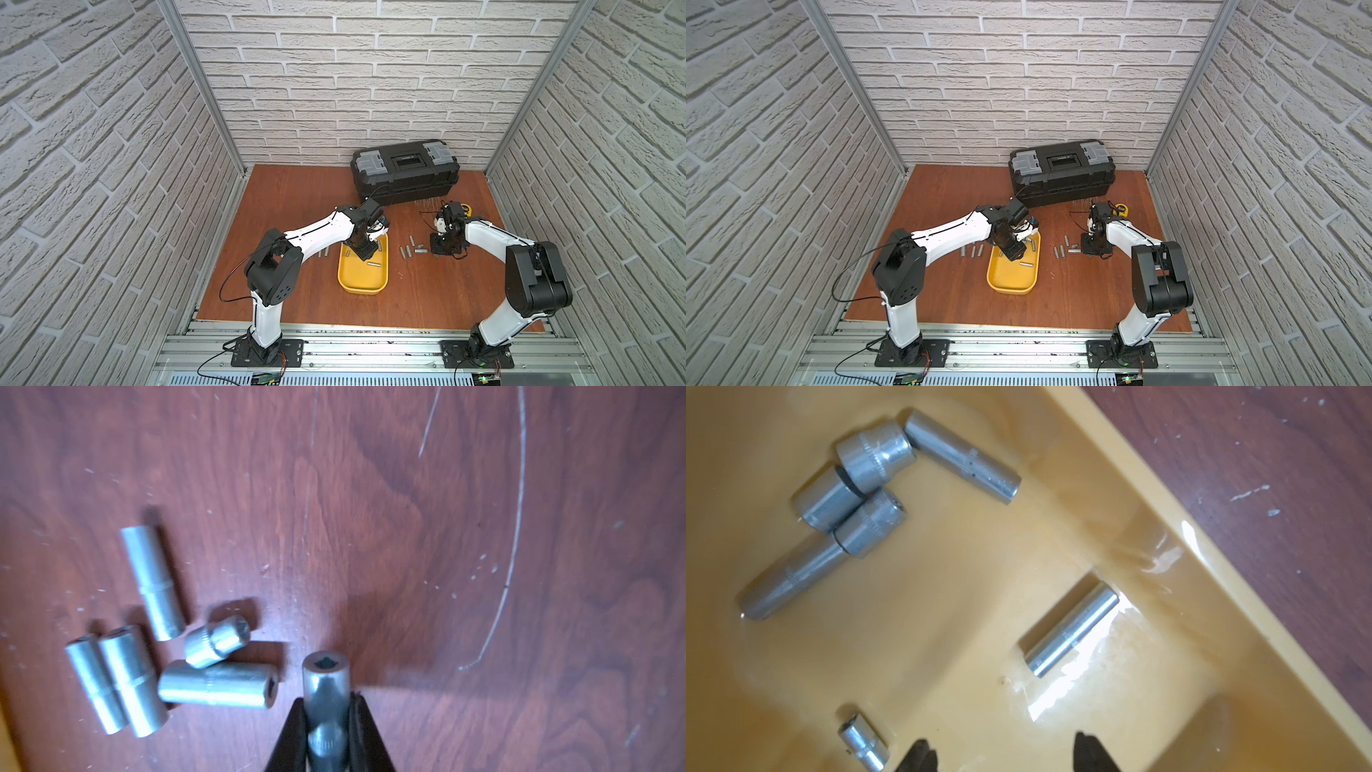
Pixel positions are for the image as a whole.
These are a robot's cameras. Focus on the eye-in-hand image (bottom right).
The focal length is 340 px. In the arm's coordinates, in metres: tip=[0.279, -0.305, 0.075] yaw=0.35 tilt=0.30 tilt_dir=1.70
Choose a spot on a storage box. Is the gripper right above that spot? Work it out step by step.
Storage box: pixel (692, 664)
Where the gripper would land: (1002, 648)
Offset right in the picture: about -0.111 m
Offset up in the picture: about 0.010 m, ignoring height (the point only appears below the landing spot because of the viewpoint)
Picture right, in the arm's axes = (cos(yaw), sin(yaw)) = (cos(0.35), sin(0.35)) = (0.939, 0.343)
Picture up, in the arm's axes = (-sin(yaw), cos(yaw)) = (-0.343, 0.939)
Move = offset right * picture right + offset up * picture up = -0.111 * (0.939, 0.343) + 0.010 * (-0.343, 0.939) = (-0.108, -0.029) m
Target = tip + move = (0.279, -0.305) + (-0.108, -0.029) = (0.171, -0.334) m
Length of the move = sqrt((-0.108)^2 + (-0.029)^2) = 0.112 m
Lined up (within 0.02 m)? 0.112 >= 0.02, so no
